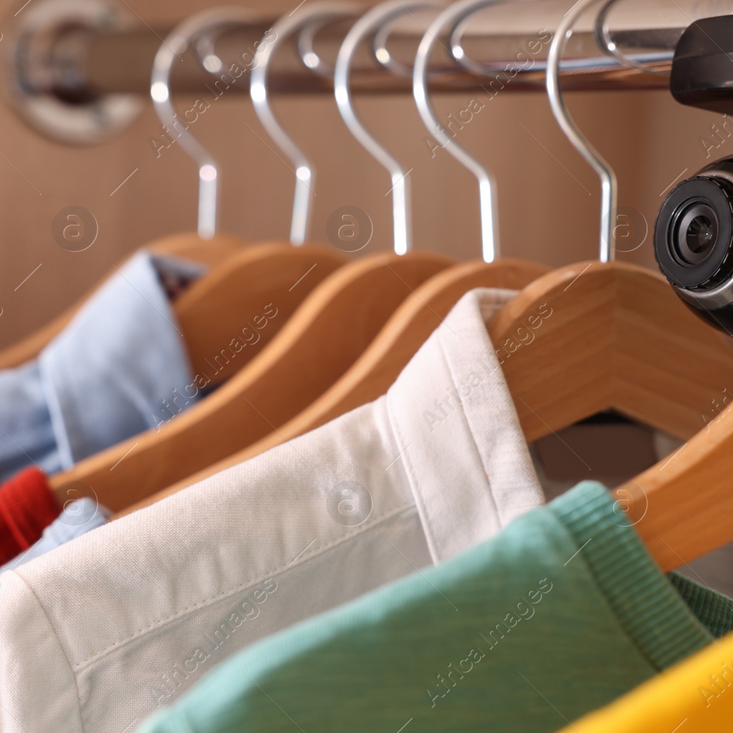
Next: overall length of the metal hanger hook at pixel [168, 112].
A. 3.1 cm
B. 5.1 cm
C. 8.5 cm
C
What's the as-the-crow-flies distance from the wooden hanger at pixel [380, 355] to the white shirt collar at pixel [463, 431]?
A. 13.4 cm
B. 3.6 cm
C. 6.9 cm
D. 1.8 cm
C
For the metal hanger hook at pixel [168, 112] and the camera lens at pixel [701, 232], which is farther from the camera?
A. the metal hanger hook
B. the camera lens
A
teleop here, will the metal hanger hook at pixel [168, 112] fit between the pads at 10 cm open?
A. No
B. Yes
B
